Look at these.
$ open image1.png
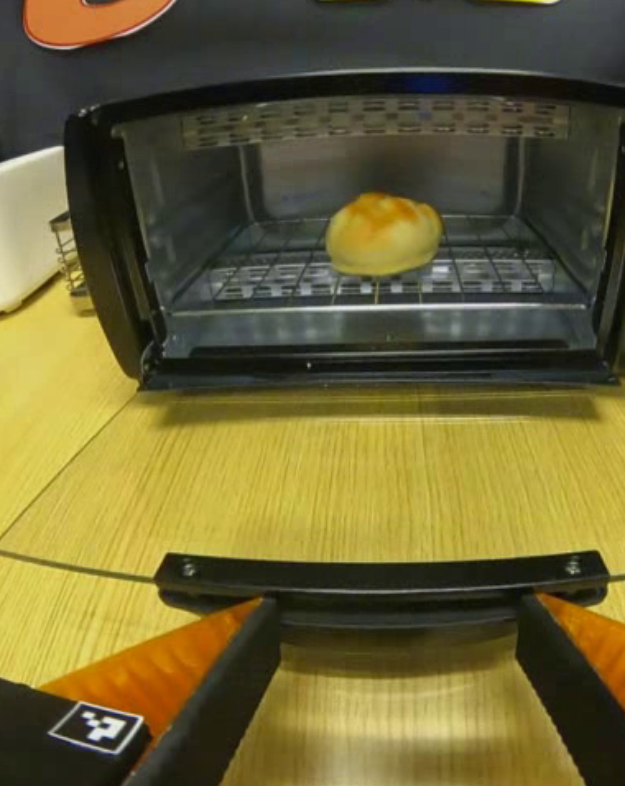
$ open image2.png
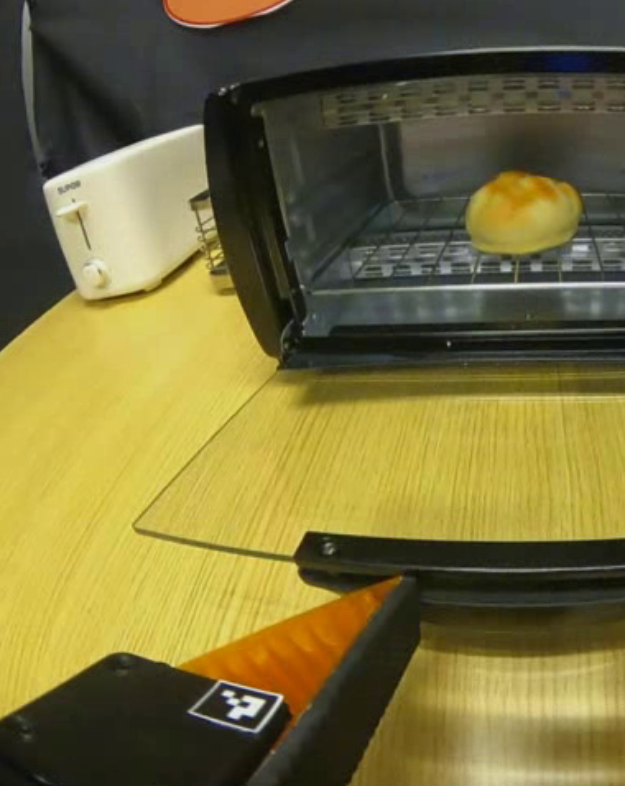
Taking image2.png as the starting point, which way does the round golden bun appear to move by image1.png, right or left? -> Left
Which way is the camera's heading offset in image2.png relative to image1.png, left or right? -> Left
